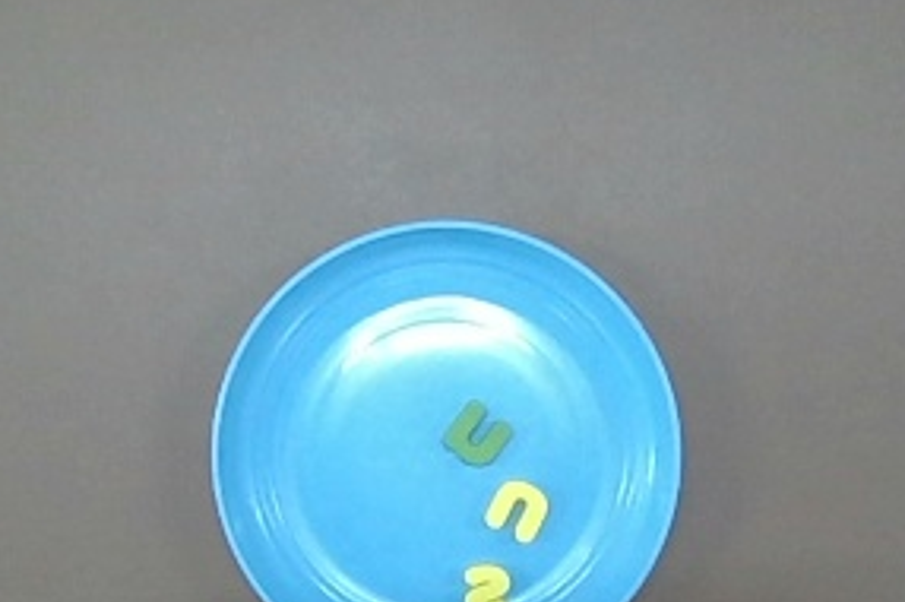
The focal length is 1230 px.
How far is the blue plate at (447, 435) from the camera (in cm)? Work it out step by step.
Physical size ≈ 19.6 cm
Opposite edges: (213, 454), (678, 454)
Apparent size = 678 - 213 = 465 px
Distance = focal length * physical size / apparent size = 1230 * 19.6 / 465 = 51.8 cm
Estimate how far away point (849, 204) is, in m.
0.53
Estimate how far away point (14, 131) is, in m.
0.53
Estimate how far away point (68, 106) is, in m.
0.53
